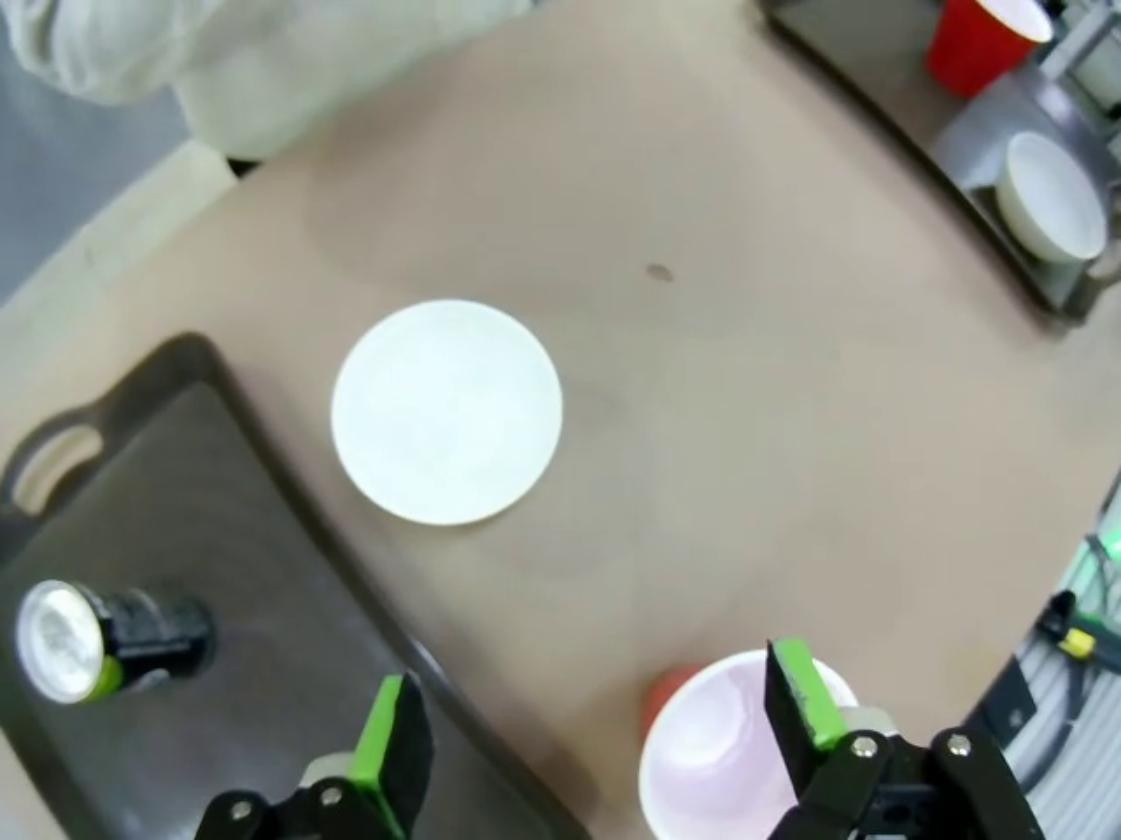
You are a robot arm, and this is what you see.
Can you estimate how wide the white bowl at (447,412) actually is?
I'd estimate 0.112 m.
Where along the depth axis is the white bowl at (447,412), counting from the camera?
0.303 m.
